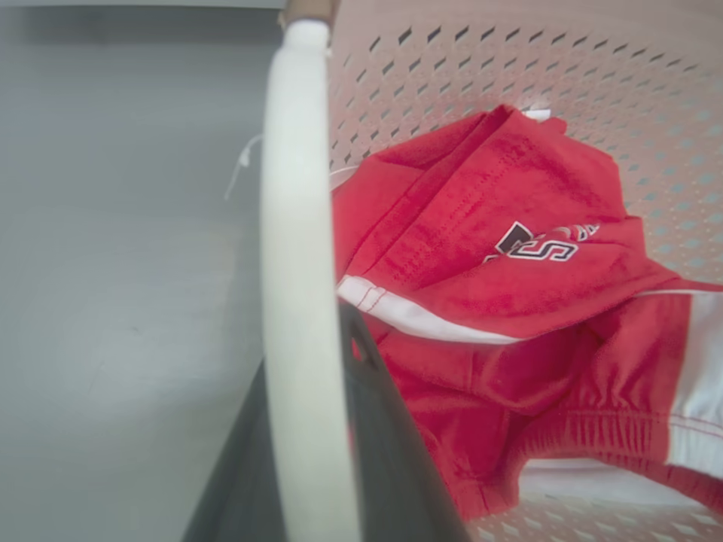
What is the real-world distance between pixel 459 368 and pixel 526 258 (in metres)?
0.059

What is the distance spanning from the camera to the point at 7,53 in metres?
0.183

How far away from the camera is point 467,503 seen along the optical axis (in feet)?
0.549

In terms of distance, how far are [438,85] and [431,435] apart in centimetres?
16.5

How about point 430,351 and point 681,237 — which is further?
point 681,237

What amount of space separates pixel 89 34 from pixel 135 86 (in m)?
0.040

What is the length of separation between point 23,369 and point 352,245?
176mm

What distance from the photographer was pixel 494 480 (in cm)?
17.5

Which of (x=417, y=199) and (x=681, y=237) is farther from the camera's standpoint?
(x=681, y=237)

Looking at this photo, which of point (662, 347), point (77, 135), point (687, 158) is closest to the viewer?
point (662, 347)

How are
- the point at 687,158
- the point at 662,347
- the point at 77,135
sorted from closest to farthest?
the point at 662,347, the point at 77,135, the point at 687,158

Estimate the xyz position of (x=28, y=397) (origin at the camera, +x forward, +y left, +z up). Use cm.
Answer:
(16.4, 16.5, -6.2)

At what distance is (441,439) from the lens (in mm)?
177

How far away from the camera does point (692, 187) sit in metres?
0.246

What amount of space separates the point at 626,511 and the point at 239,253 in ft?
0.744

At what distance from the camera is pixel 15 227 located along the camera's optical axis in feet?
0.567

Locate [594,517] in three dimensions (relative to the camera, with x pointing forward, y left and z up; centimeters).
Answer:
(16.6, -10.5, -11.1)

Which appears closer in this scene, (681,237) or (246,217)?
(246,217)

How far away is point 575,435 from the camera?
0.490 ft

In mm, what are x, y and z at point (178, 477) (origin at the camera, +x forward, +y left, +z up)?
(180, 95, -108)

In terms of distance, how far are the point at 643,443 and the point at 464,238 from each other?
0.348 ft

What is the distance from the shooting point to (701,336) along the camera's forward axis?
0.146m

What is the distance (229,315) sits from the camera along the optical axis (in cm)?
20.0
